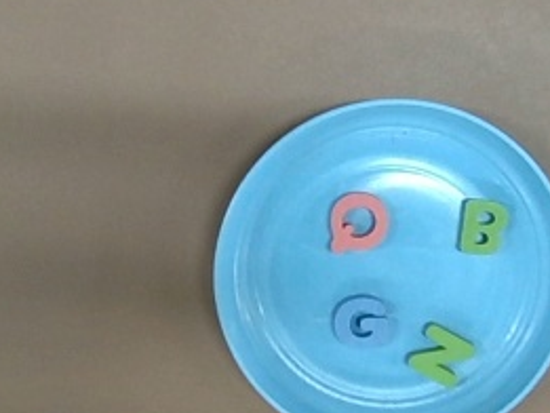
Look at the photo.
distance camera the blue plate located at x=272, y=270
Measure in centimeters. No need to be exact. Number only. 46
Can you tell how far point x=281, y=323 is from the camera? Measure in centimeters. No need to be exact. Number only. 47
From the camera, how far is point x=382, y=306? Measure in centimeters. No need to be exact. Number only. 46
